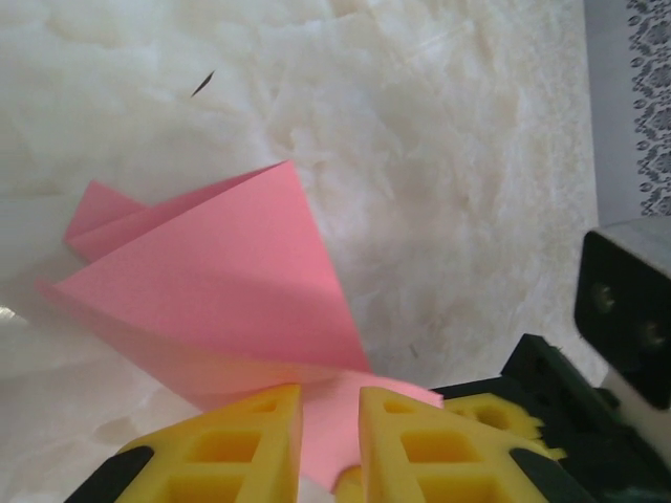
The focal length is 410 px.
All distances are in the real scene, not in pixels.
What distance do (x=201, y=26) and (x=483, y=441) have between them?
0.489ft

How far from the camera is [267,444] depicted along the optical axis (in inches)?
2.56

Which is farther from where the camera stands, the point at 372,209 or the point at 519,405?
the point at 372,209

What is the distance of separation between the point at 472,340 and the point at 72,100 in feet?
0.819

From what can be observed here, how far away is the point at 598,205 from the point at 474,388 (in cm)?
55.0

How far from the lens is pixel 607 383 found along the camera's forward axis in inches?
5.67

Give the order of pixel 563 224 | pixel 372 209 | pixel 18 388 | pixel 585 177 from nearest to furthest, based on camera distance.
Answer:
pixel 18 388
pixel 372 209
pixel 563 224
pixel 585 177

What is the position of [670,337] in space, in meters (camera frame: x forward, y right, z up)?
(0.097, 0.081, -0.020)

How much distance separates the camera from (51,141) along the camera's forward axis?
108mm

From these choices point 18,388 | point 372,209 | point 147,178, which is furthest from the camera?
point 372,209

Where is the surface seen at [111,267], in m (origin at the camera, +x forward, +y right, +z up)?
(0.105, -0.056, -0.003)

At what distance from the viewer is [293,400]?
0.267 ft

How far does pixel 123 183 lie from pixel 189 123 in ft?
0.102

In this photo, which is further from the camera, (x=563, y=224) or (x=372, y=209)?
(x=563, y=224)

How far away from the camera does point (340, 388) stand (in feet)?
0.335

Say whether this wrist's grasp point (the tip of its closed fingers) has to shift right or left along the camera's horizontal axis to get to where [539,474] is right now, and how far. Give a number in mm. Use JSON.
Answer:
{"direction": "right", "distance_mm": 29}

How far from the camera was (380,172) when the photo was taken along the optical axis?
8.23 inches

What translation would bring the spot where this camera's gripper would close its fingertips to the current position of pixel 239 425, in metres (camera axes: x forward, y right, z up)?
(-0.023, -0.016, 0.005)

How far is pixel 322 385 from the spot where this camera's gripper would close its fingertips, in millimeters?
7

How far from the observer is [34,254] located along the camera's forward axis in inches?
4.09

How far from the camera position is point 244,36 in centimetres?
15.3

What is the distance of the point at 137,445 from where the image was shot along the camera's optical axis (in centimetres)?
6.4

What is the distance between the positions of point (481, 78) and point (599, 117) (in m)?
0.380

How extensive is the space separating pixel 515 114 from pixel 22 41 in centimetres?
34.6

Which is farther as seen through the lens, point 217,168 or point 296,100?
point 296,100

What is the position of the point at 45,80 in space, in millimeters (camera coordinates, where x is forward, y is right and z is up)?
(107, -75, 46)

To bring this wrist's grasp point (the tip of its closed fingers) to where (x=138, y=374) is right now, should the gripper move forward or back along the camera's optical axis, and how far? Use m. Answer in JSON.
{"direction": "forward", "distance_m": 0.027}
